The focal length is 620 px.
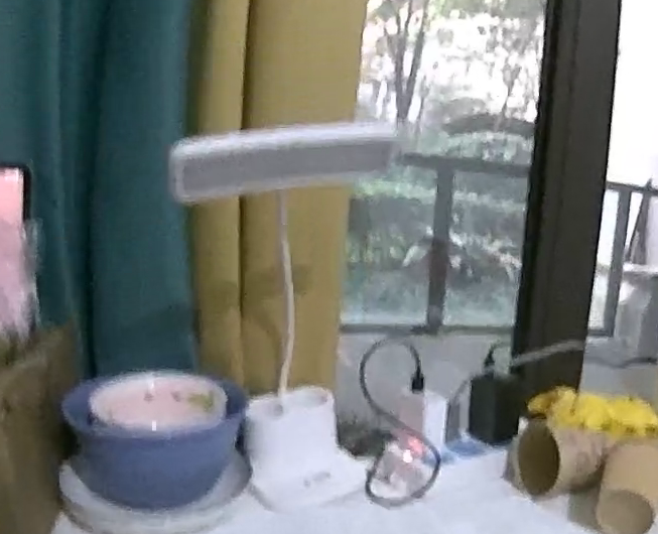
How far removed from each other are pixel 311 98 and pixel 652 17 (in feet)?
1.633

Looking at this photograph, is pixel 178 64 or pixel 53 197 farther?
pixel 53 197

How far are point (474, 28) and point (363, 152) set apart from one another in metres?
0.380

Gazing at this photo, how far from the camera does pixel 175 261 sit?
557 mm

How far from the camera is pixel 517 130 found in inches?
29.04

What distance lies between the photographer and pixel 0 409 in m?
0.367

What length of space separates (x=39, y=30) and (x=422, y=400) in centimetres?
52.3

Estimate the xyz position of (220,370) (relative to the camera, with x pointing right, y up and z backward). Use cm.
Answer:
(-10.6, -9.5, -58.6)

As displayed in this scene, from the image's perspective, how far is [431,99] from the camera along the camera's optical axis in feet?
2.337

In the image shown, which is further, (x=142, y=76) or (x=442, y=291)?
(x=442, y=291)

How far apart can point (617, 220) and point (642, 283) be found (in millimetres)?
104

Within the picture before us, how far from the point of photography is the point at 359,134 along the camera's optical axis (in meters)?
0.410

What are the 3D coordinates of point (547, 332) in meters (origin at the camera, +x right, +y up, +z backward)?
(0.260, -0.075, -0.703)

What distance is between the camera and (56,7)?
523 millimetres

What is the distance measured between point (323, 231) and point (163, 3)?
0.256 meters

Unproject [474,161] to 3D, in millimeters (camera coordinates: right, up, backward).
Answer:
(170, 132, -734)

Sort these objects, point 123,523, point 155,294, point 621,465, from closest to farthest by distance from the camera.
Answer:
1. point 123,523
2. point 621,465
3. point 155,294

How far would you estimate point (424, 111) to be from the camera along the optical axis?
2.341 feet

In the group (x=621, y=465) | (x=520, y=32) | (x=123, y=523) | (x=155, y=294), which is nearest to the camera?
(x=123, y=523)

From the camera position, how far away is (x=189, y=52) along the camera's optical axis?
1.665 ft

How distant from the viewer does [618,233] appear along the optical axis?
0.755 meters

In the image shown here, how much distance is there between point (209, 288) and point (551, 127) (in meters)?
0.436

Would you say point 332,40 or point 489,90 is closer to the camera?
point 332,40
